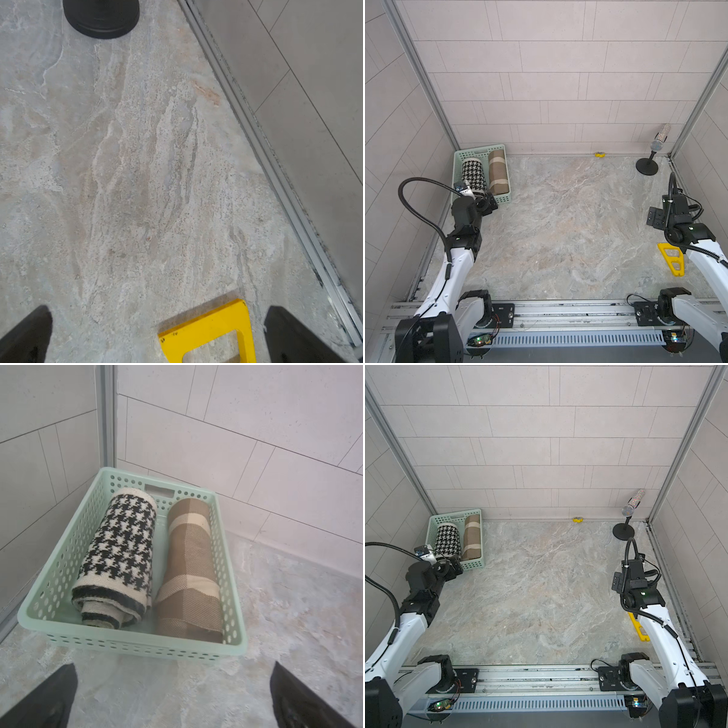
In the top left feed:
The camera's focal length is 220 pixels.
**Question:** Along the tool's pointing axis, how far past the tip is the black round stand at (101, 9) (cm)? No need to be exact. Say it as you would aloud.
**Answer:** thirty-five centimetres

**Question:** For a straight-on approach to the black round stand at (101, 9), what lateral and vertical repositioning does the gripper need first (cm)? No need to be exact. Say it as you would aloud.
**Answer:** nine centimetres to the left; sixteen centimetres up

